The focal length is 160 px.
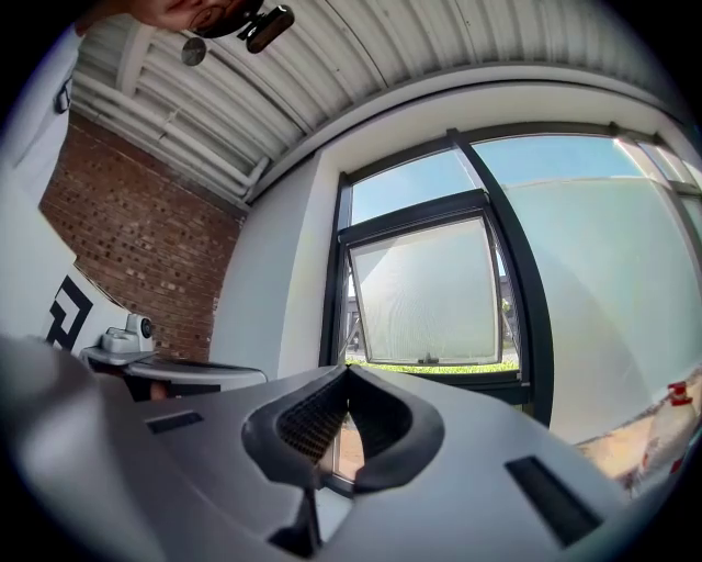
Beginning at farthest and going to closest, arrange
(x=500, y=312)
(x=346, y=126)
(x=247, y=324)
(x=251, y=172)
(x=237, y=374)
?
(x=251, y=172)
(x=346, y=126)
(x=247, y=324)
(x=500, y=312)
(x=237, y=374)

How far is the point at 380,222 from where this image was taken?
2.852 feet

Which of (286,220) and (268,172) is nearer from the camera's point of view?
(286,220)

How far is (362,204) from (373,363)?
1.16 m

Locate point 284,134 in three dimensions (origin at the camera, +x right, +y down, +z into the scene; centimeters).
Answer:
(-56.9, -125.3, 107.7)

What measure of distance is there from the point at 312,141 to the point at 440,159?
97.7 centimetres

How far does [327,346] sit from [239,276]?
84.5 cm

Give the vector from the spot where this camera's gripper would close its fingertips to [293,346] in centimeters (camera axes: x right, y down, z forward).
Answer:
(-24.5, 22.8, 56.3)

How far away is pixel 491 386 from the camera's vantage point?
41.7 centimetres

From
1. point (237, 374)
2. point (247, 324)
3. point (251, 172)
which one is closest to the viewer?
point (237, 374)

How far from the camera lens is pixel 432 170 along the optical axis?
37.26 inches

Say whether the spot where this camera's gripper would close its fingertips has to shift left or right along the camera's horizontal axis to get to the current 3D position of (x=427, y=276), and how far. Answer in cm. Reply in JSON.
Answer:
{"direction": "right", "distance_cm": 43.0}

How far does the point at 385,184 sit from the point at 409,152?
0.34 metres

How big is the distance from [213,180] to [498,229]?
210.0cm

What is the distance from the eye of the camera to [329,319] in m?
0.85

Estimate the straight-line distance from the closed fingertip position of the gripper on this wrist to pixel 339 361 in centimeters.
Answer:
79.5

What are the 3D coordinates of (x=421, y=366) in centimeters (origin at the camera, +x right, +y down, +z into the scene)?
(41.8, 50.4, 88.2)

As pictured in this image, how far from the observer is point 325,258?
963mm

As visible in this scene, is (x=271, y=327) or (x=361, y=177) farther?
(x=361, y=177)

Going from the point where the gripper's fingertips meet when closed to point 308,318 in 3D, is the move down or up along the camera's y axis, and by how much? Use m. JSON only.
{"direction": "down", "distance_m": 0.128}

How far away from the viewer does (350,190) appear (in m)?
1.29

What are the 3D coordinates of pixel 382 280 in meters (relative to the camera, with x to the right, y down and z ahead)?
(0.189, -0.007, 1.005)

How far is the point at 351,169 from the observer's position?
1252 mm

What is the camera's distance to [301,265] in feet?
2.56

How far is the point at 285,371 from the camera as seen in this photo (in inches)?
24.05

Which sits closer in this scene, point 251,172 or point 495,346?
point 495,346

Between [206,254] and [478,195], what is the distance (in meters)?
2.01
